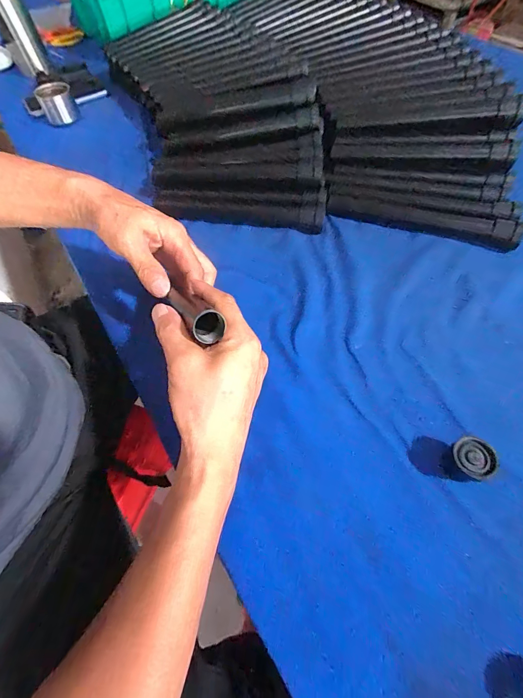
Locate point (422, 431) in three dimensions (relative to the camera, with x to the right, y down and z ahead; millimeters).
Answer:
(155, 79, 321)

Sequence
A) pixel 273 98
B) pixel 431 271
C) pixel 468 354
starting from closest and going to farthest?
pixel 468 354 → pixel 431 271 → pixel 273 98

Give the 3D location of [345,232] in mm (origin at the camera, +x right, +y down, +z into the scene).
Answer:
(117, -160, 463)

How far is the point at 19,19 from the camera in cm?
68.7

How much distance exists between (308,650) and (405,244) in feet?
1.452

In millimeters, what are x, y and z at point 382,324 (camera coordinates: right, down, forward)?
(140, -28, 389)

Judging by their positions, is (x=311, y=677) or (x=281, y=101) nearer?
(x=311, y=677)

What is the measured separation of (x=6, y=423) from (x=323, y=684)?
1.026ft

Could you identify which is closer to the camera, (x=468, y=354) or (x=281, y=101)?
(x=468, y=354)

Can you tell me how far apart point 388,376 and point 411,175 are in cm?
31.7

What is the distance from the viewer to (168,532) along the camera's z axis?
0.211 meters

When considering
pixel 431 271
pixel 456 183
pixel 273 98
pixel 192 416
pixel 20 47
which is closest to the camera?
pixel 192 416

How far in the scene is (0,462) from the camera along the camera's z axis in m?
0.264

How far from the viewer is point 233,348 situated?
243 mm

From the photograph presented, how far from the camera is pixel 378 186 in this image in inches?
19.03

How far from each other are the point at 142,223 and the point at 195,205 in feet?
0.665

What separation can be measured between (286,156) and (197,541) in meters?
0.486

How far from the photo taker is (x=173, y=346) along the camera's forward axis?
0.242m

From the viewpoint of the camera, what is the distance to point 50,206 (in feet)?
1.090

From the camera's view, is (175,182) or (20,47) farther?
(20,47)

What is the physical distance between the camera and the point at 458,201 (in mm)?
449

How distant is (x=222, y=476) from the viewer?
22.4 cm

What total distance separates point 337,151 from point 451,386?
1.242 feet
